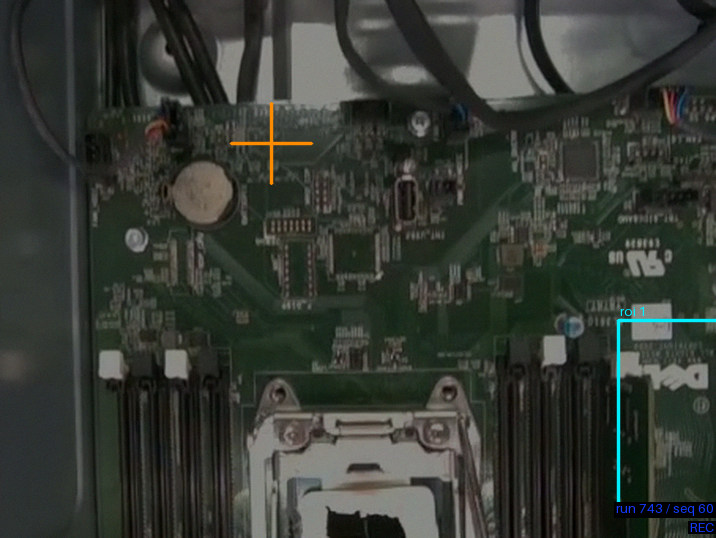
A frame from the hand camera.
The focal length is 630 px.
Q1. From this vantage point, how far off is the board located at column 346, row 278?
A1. About 21 cm

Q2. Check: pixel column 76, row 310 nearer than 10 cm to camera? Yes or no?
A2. No

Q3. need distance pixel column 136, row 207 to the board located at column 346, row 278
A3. About 7 cm

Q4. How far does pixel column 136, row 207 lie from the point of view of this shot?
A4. About 21 cm

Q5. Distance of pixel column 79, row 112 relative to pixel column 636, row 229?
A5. About 19 cm

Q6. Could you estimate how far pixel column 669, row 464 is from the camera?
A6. About 21 cm

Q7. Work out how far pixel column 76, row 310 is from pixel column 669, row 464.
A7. About 20 cm

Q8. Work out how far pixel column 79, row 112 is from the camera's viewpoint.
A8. About 21 cm

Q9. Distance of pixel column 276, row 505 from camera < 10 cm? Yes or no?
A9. No

